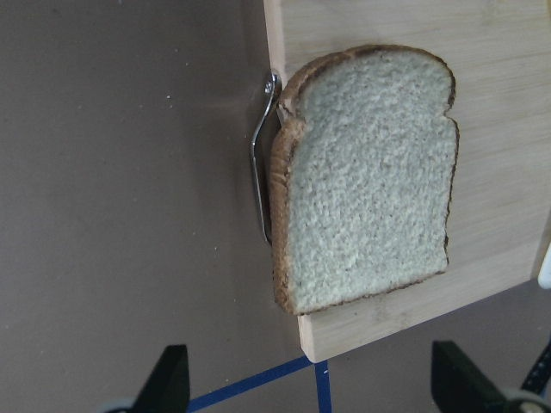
The horizontal offset in the image from the tool tip to the bread is 3 cm right.
The up/down offset of the bread from the tool axis, in the gripper's own frame, is 8 cm up.
